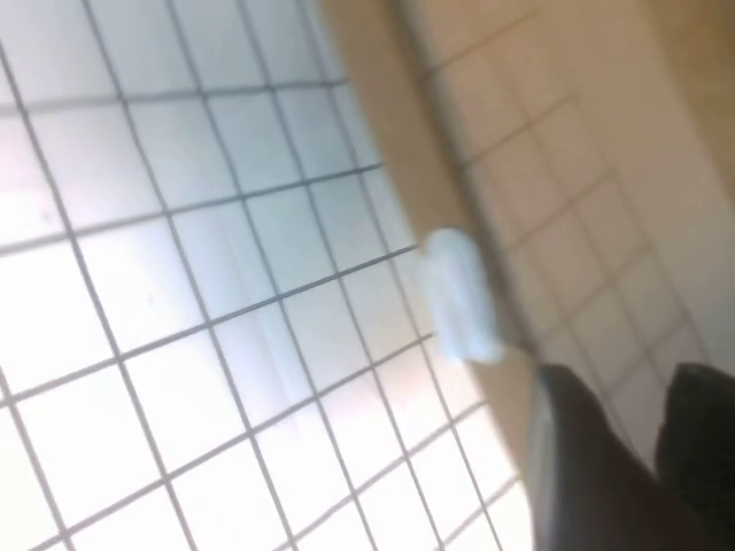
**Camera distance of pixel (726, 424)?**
about 10.0 cm

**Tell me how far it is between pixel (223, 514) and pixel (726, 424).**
about 22.0 cm

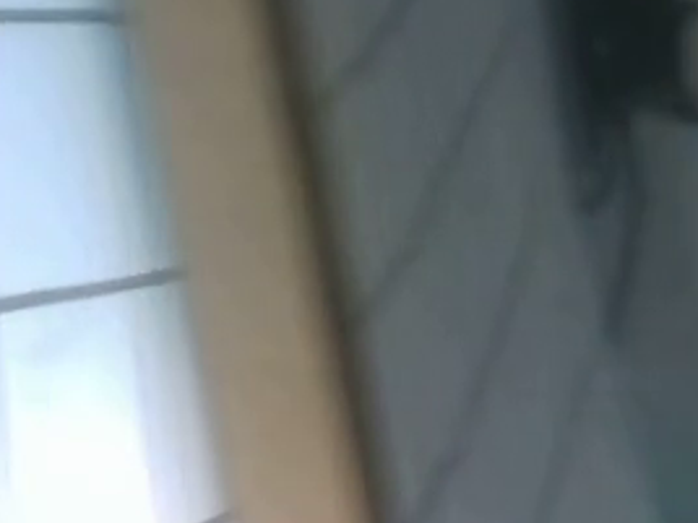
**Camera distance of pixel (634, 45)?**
about 24.8 cm

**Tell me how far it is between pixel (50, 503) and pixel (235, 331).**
about 4.7 cm

